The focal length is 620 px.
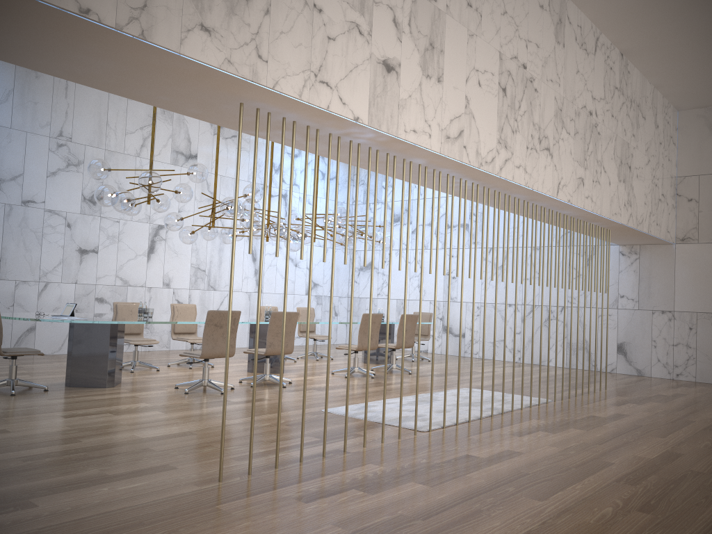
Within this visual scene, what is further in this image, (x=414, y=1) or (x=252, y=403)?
(x=414, y=1)

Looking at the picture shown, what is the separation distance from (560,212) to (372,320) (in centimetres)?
321

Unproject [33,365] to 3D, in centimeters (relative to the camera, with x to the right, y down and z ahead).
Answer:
(-480, 146, 916)

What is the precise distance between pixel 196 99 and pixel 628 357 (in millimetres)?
10331

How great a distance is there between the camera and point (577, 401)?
8059 millimetres

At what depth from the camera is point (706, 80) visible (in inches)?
393

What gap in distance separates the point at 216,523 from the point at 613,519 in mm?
2244

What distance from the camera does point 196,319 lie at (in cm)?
819

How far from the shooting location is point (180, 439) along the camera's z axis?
16.4 feet

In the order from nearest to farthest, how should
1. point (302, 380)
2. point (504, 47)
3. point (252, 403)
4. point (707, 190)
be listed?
point (252, 403), point (504, 47), point (302, 380), point (707, 190)

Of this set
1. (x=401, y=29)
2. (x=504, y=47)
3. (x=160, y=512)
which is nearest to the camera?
(x=160, y=512)

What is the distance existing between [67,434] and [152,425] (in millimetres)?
720

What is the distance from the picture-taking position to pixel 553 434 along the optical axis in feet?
19.3

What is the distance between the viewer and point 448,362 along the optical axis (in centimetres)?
1259

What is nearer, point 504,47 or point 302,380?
point 504,47

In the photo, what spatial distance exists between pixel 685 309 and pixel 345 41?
9454 mm

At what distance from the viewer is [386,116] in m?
4.78

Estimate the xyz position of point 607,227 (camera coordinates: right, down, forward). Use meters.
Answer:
(3.94, -0.62, 9.66)

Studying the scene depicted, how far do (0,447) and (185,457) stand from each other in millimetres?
1371

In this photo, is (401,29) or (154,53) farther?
(401,29)

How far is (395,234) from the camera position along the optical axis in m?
15.7

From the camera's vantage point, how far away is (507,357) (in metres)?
13.5

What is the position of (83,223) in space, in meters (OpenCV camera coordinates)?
(-4.91, -0.78, 11.09)
